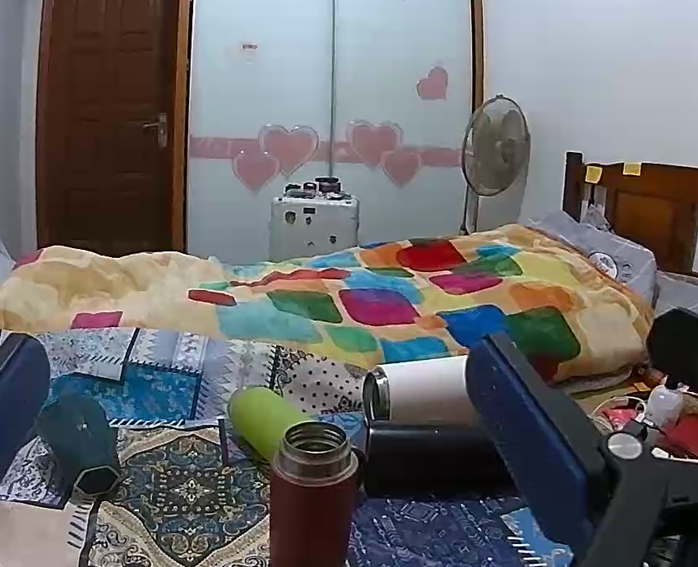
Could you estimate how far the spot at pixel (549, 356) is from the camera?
1.01 m
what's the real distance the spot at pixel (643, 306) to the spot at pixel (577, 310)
0.22 m
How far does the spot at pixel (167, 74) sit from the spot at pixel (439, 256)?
2.06 m
